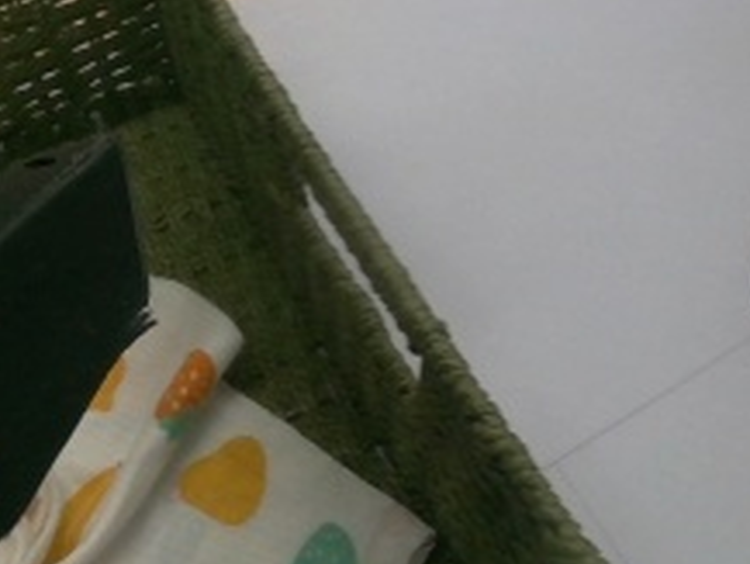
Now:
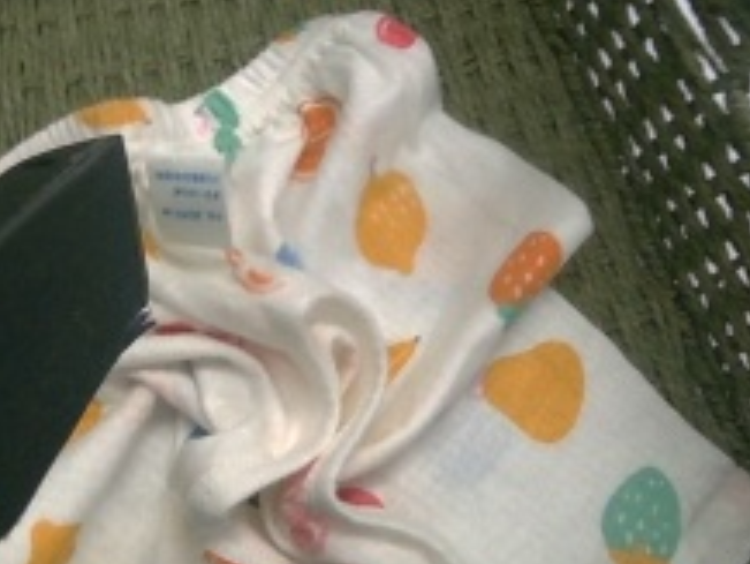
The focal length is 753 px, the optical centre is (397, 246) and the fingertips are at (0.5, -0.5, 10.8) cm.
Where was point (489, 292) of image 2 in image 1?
[155, 411]
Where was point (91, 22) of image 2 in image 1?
out of view
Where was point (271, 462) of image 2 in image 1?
out of view
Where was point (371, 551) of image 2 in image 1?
out of view
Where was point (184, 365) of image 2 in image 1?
out of view
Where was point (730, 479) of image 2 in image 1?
[390, 516]
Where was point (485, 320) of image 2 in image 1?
[150, 435]
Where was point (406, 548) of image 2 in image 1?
out of view
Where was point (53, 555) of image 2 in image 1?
out of view
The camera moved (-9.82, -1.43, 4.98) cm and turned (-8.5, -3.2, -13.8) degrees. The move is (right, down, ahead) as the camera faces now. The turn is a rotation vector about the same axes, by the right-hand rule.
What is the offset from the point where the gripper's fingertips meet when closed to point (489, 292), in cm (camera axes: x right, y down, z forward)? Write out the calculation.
In image 1: (155, 411)
Lens distortion: small
Corrected for the turn = (155, 411) rotated by (8.5, 3.2, 13.8) degrees = (186, 241)
Disparity in x = 186 - 489 = -303 px
Pixels from centre = 186 - 397 = -211 px
Depth = (focal length * move right - pixels from centre * move ahead) / disparity = (753 * (-9.82) - (-211) * 4.98) / (-303) = (-7394.46 - (-1050.78)) / (-303) = -6343.68 / (-303) = 20.9 cm
Right of the camera = (x - centre x) * depth / focal length = (489 - 397) * 20.9 / 753 = 2.6 cm
Down from the camera = (y - centre y) * depth / focal length = (292 - 246) * 20.9 / 753 = 1.3 cm
From the fingertips = (right, down, depth) - fingertips = (2.6, 1.3, 20.9) - (0.5, -0.5, 10.8) = (2.1, 1.8, 10.1) cm
Would closing now pinch that exact spot? no
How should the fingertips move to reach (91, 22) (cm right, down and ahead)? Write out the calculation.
In image 1: out of view, so can't triangulate
Depth by eye: about 25.8 cm
Right of the camera = (x - centre x) * depth / focal length = (91 - 397) * 25.8 / 753 = -10.5 cm
Down from the camera = (y - centre y) * depth / focal length = (22 - 246) * 25.8 / 753 = -7.7 cm
From the fingertips = (right, down, depth) - fingertips = (-10.5, -7.7, 25.8) - (0.5, -0.5, 10.8) = (-11.0, -7.2, 15.0) cm
Would closing now pinch that exact spot? no
